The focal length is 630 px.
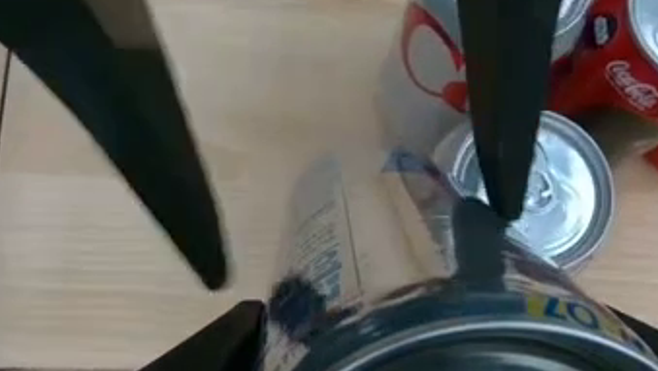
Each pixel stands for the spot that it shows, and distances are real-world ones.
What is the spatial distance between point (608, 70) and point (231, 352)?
20.0cm

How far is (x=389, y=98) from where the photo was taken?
0.31 meters

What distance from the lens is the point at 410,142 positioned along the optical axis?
312 millimetres

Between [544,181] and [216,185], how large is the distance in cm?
18.1

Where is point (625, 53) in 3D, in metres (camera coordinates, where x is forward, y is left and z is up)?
(0.223, -0.108, 0.048)

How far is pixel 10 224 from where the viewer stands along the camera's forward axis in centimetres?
32.1

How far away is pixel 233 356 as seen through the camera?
83 millimetres

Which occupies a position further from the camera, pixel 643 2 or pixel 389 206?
pixel 643 2

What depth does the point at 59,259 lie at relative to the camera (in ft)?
1.04

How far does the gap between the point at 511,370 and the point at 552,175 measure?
0.15m

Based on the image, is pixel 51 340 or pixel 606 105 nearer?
pixel 606 105

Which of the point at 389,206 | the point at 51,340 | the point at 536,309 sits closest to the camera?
the point at 536,309

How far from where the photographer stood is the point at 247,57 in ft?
1.14

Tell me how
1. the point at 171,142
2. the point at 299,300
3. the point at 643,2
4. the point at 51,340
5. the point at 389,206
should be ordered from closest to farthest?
the point at 299,300 → the point at 389,206 → the point at 171,142 → the point at 643,2 → the point at 51,340

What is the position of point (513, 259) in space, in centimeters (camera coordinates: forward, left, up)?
(8.1, -2.4, -1.0)

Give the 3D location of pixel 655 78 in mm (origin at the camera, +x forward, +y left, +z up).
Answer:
(220, -118, 39)

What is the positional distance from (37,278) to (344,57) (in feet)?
0.64

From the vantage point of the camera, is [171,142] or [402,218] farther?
[171,142]

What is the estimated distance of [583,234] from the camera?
203 mm

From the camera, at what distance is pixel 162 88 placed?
135mm

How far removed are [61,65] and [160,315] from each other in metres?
0.22

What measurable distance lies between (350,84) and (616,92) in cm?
15.2

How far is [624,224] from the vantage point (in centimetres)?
33.8
